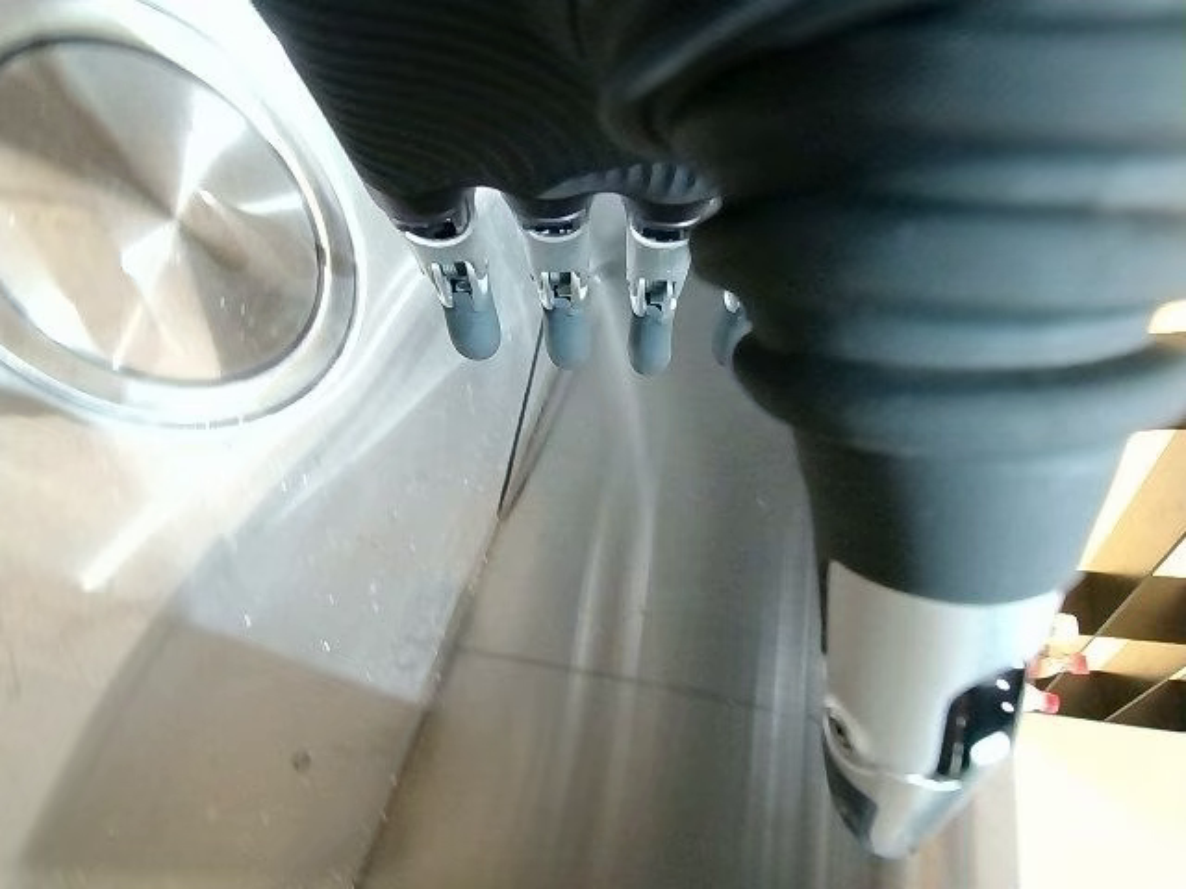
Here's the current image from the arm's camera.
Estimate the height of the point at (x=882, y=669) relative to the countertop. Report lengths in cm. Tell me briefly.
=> It's 22.7 centimetres up.
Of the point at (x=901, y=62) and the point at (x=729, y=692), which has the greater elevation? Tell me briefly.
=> The point at (x=901, y=62) is higher.
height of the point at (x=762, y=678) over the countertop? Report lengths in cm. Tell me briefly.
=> Its height is 17.6 centimetres.
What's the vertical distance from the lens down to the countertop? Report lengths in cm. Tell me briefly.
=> It's 22.7 centimetres up.
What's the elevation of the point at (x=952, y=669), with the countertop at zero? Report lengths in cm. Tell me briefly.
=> It's 23.4 centimetres up.
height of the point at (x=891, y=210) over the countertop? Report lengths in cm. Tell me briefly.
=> Its height is 22.8 centimetres.
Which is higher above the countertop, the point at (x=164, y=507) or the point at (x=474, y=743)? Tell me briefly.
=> It's the point at (x=474, y=743).
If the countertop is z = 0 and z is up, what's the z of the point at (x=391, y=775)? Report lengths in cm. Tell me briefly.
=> It's 0.0 centimetres up.
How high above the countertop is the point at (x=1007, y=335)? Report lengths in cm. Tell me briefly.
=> Its height is 23.7 centimetres.
